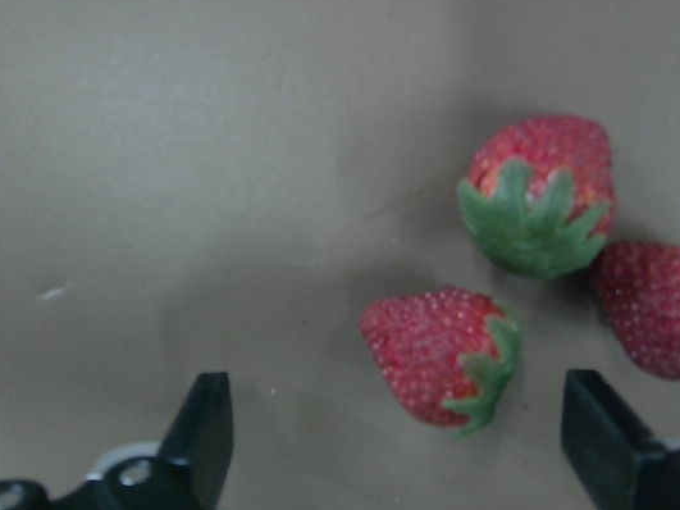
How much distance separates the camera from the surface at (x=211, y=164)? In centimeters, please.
13.4
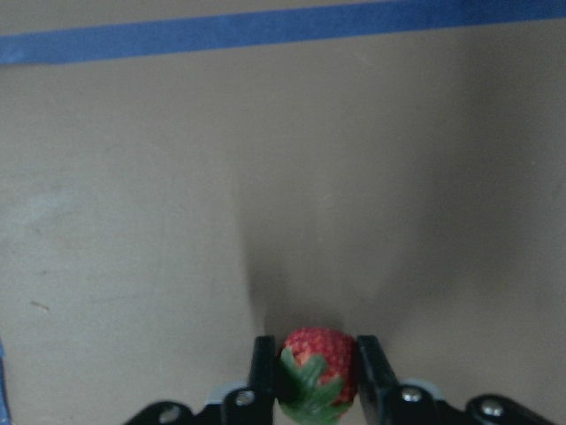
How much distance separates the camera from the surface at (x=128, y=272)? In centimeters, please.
14.8
